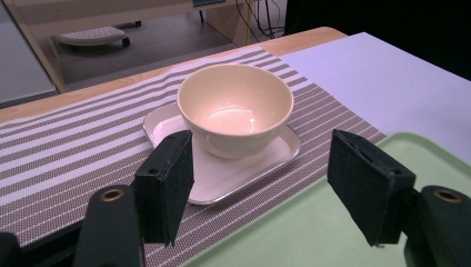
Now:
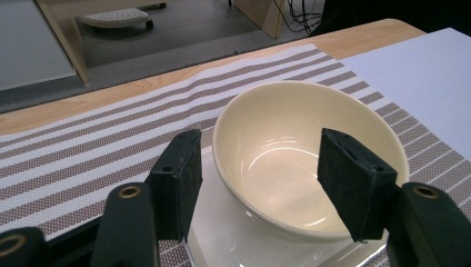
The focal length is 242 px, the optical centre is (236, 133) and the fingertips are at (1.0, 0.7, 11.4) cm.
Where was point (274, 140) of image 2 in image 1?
[222, 105]
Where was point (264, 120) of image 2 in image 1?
[213, 91]
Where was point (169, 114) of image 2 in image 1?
[148, 97]
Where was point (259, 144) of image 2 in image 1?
[211, 107]
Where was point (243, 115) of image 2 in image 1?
[198, 86]
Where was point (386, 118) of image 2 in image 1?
[307, 93]
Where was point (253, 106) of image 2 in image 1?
[204, 81]
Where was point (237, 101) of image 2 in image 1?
[191, 78]
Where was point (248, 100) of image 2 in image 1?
[200, 77]
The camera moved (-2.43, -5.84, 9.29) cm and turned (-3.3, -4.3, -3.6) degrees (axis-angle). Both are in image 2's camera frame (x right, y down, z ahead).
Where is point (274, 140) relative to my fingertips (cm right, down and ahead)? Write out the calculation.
Match in image 1: (222, 105)
Lens distortion: small
With the camera's turn undone = (222, 105) rotated by (3.3, 4.3, 3.6) degrees = (242, 91)
Disparity in y = 91 − 140 = -49 px
Pixels from centre = 91 − 133 = -42 px
Depth = (focal length × move down − pixels from centre × move ahead) ÷ disparity = (242 × (-5.84) − (-42) × 9.29) ÷ (-49) = (-1413.28 − (-390.18)) ÷ (-49) = -1023.1 ÷ (-49) = 20.9 cm
Right of the camera = (x − centre x) × depth ÷ focal length = (274 − 236) × 20.9 ÷ 242 = 3.3 cm
Down from the camera = (y − centre y) × depth ÷ focal length = (140 − 133) × 20.9 ÷ 242 = 0.6 cm
From the fingertips = (right, down, depth) − fingertips = (3.3, 0.6, 20.9) − (1.0, 0.7, 11.4) = (2.3, -0.1, 9.5) cm
If I closed now, would that point be between the fingertips? no
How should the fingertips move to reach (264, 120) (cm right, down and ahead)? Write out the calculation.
Match in image 1: (213, 91)
Lens distortion: small
With the camera's turn undone = (213, 91) rotated by (3.3, 4.3, 3.6) degrees = (234, 76)
Disparity in y = 76 − 120 = -44 px
Pixels from centre = 76 − 133 = -57 px
Depth = (focal length × move down − pixels from centre × move ahead) ÷ disparity = (242 × (-5.84) − (-57) × 9.29) ÷ (-44) = (-1413.28 − (-529.53)) ÷ (-44) = -883.75 ÷ (-44) = 20.1 cm
Right of the camera = (x − centre x) × depth ÷ focal length = (264 − 236) × 20.1 ÷ 242 = 2.3 cm
Down from the camera = (y − centre y) × depth ÷ focal length = (120 − 133) × 20.1 ÷ 242 = -1.1 cm
From the fingertips = (right, down, depth) − fingertips = (2.3, -1.1, 20.1) − (1.0, 0.7, 11.4) = (1.3, -1.8, 8.7) cm
If I closed now, would that point be between the fingertips? no
